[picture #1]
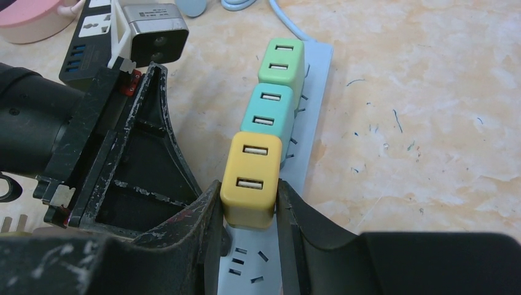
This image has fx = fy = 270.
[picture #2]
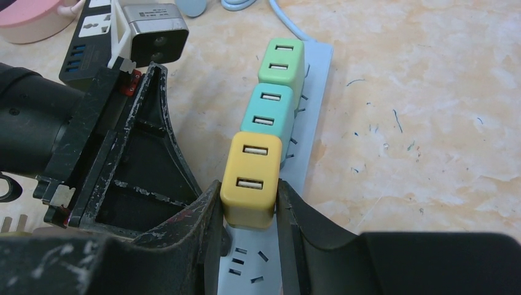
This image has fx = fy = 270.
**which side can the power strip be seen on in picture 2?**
left

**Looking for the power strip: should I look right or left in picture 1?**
left

